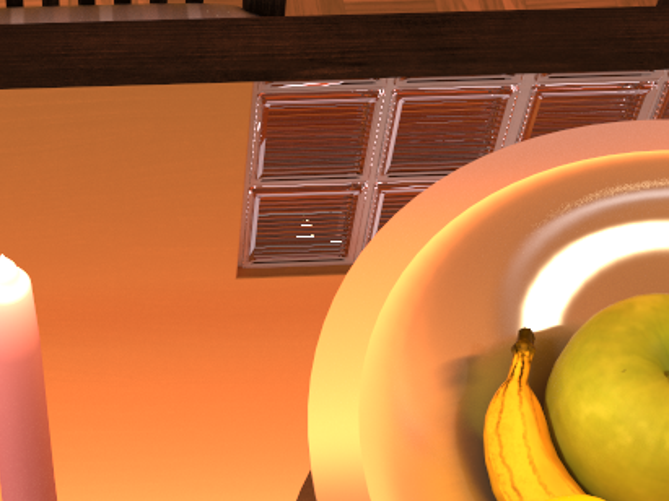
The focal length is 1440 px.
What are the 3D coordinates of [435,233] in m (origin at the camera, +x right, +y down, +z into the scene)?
(0.04, -0.01, 0.59)

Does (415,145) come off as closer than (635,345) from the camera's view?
No

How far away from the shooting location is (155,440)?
598 mm

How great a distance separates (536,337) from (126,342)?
0.18 meters

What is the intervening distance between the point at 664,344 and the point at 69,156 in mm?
302

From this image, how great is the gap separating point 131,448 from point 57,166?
0.17m

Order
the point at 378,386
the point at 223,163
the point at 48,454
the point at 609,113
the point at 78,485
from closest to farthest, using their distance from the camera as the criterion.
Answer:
1. the point at 48,454
2. the point at 378,386
3. the point at 78,485
4. the point at 223,163
5. the point at 609,113

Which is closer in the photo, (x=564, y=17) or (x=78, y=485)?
(x=78, y=485)

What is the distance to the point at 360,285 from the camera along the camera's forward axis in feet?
1.87

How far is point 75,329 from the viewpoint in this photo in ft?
2.07

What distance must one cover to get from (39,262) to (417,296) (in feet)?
0.61

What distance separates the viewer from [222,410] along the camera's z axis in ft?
2.01

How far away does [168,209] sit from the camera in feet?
2.24

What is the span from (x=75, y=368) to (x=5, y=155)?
134mm

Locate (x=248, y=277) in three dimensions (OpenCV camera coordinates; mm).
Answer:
(-39, 12, 661)

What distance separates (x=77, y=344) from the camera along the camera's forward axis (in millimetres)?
626

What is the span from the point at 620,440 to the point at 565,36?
317 mm

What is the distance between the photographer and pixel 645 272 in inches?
24.5

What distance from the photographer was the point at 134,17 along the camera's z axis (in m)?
1.02

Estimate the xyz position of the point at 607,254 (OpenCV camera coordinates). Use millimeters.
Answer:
(112, 2, 618)

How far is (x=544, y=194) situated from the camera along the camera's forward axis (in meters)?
0.62

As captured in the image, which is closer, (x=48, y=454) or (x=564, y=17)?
(x=48, y=454)

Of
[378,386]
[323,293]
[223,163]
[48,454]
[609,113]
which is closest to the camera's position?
[48,454]
